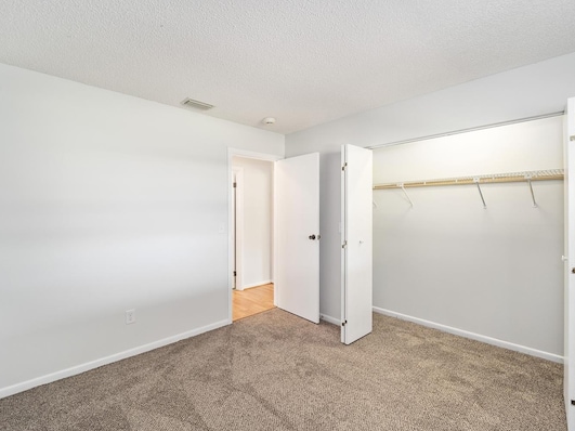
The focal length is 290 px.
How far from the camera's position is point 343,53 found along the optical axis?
1989mm

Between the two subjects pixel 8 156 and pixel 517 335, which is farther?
pixel 517 335

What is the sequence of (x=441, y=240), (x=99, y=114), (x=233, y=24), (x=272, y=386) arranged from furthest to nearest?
(x=441, y=240), (x=99, y=114), (x=272, y=386), (x=233, y=24)

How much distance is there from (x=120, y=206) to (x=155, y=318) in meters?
1.15

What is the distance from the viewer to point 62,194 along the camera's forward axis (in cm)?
239

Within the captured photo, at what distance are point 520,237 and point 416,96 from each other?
5.46 feet

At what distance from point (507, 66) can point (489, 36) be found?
1.83 feet

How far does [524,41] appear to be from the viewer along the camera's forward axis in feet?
6.02

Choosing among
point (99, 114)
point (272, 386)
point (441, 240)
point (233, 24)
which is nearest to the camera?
point (233, 24)

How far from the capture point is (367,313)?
10.1 feet

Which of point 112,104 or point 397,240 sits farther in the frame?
point 397,240

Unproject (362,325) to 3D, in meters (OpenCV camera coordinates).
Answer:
(0.80, 1.17, 2.99)

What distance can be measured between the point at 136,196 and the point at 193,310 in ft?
4.35

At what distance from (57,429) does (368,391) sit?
6.72 ft

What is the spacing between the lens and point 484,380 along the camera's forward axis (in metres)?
2.17

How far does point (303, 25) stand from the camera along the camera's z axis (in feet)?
5.55

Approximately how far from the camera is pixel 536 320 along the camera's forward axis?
250 cm

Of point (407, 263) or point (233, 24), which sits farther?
point (407, 263)

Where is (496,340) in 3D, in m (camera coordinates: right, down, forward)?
(2.05, 1.22, 2.71)

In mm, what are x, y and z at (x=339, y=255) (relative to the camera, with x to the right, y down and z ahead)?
(630, 475, 3397)

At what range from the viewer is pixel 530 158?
2.61m

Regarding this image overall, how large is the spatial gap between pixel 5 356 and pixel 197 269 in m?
1.54

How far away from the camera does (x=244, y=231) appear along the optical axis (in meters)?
4.96
